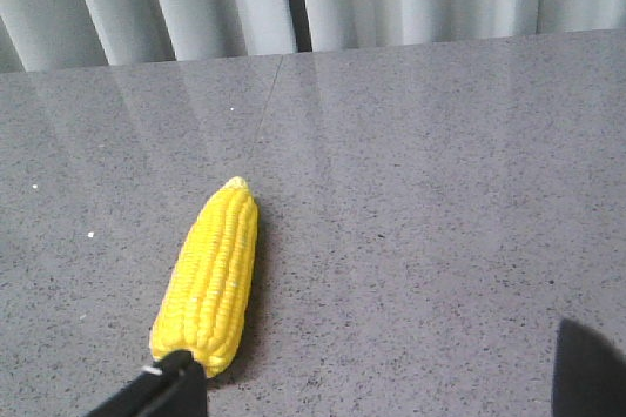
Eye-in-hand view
| gap fingertips the corn @ 200,321 | 22.9 centimetres |
